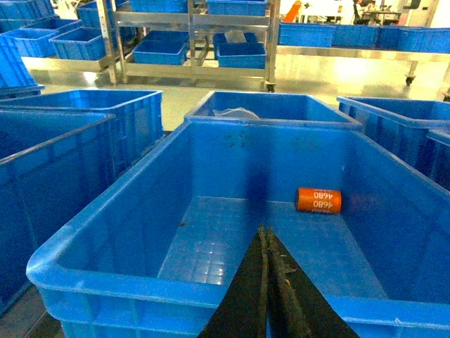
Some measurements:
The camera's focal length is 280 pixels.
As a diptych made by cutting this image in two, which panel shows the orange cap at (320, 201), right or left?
Right
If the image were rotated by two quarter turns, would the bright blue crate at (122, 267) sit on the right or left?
Right
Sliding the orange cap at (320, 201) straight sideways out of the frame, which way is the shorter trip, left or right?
Right
